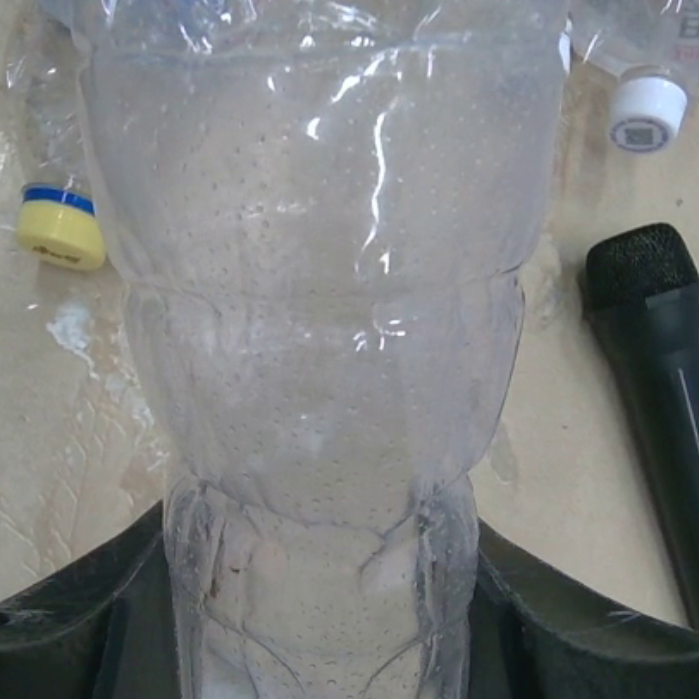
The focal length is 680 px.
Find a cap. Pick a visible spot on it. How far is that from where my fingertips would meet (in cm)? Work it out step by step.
Where the fingertips would meet: pixel (315, 496), depth: about 14.9 cm
Cap: pixel (646, 104), depth: about 27.9 cm
Ahead = object depth - fingertip depth = 27.9 - 14.9 = 13.0 cm
Right of the fingertips: about 13.7 cm
Down from the fingertips: about -14.8 cm
Total distance = sqrt(ahead^2 + right^2 + down^2) = sqrt(13.0^2 + 13.7^2 + (-14.8)^2) = 24.0 cm
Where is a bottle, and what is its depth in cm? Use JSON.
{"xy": [665, 43], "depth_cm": 29.8}
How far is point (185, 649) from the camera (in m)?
0.107
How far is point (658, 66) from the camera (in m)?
0.312
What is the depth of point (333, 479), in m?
0.075
